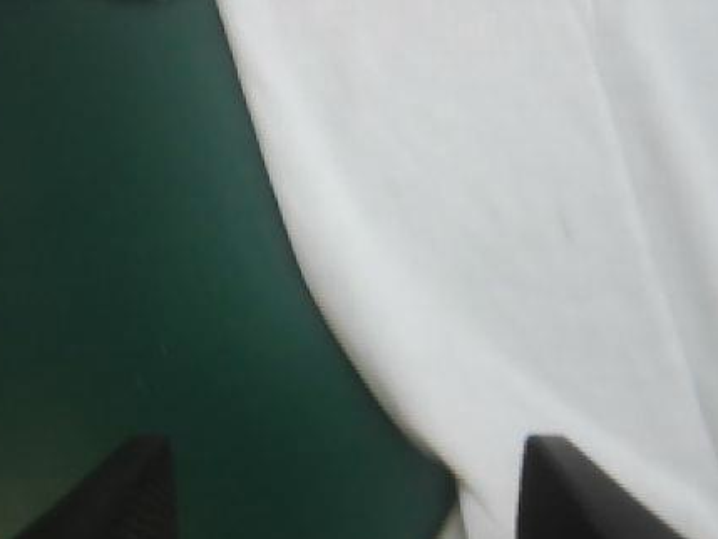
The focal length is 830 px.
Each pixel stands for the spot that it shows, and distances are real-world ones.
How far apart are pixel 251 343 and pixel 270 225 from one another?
0.041 m

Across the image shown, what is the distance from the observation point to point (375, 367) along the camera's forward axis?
0.271 meters

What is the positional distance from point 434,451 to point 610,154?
117 mm

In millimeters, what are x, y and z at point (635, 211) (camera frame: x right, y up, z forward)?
(93, 20, 283)

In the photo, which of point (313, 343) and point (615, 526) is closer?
point (615, 526)

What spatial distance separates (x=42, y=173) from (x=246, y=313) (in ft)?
0.279

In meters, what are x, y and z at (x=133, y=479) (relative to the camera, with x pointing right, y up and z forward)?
(-0.027, -0.025, 0.099)

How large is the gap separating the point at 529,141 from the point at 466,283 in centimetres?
5.4

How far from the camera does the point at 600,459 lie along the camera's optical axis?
0.270m

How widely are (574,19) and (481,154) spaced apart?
59 millimetres

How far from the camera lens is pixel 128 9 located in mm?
290

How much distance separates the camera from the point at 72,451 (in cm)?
27.0

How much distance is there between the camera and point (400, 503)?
0.888ft

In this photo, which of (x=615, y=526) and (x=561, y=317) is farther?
(x=561, y=317)

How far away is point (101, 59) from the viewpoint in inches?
11.32

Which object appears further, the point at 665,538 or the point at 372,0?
the point at 372,0

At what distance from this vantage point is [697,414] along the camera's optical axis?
0.896ft

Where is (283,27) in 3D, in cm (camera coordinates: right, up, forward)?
(-2.6, 8.4, 28.9)

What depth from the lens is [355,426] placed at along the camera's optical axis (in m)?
0.273

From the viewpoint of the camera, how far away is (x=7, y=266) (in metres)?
0.277

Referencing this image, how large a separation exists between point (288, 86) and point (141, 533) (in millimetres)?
209
